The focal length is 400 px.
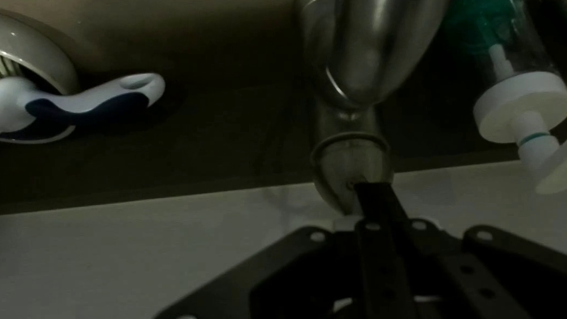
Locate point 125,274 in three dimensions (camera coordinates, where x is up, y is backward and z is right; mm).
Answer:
(-102, -358, -140)

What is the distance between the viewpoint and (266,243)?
0.349 metres

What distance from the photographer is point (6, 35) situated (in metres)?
0.312

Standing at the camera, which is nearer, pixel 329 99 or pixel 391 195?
pixel 391 195

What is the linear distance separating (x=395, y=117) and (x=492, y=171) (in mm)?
96

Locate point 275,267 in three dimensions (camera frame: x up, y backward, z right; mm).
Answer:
(-29, -105, -2)

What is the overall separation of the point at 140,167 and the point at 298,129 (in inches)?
6.01

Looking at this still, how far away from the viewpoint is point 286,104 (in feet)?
1.240

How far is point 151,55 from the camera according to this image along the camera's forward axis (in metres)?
0.359

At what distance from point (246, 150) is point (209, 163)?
3.7cm

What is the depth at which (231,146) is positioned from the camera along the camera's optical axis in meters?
0.374

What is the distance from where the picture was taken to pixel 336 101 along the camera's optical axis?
0.739 feet

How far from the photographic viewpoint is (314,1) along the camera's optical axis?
0.974 ft

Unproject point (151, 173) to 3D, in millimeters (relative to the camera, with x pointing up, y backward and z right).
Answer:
(-14, -377, -123)

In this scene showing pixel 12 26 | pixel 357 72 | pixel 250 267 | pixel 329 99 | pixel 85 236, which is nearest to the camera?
pixel 250 267

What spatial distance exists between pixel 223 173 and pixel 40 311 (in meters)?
0.198

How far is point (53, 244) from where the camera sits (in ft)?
1.239

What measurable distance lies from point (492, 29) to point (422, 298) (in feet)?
0.865

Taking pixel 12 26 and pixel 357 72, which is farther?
pixel 12 26

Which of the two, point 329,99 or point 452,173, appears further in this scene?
point 452,173

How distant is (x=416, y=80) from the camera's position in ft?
1.171

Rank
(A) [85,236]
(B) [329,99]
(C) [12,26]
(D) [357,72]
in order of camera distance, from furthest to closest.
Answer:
(A) [85,236]
(C) [12,26]
(B) [329,99]
(D) [357,72]

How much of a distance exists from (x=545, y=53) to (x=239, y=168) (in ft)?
0.828
